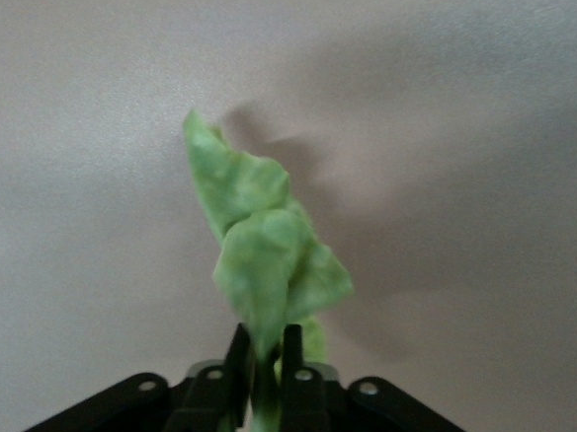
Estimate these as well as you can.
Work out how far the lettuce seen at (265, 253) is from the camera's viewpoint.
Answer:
Measured from the camera, the lettuce seen at (265, 253) is 145 mm away.
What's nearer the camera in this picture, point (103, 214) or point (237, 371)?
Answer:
Measured from the camera, the closer of point (103, 214) and point (237, 371) is point (237, 371).
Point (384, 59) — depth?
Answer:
The distance between the camera and point (384, 59) comes out to 171 mm.
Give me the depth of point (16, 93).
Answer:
The camera is separated from point (16, 93) by 187 mm.
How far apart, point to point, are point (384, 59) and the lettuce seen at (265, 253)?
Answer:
In the real scene, point (384, 59) and the lettuce seen at (265, 253) are separated by 103 mm, point to point.
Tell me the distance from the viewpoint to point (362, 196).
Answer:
Point (362, 196) appears at a camera distance of 190 mm.
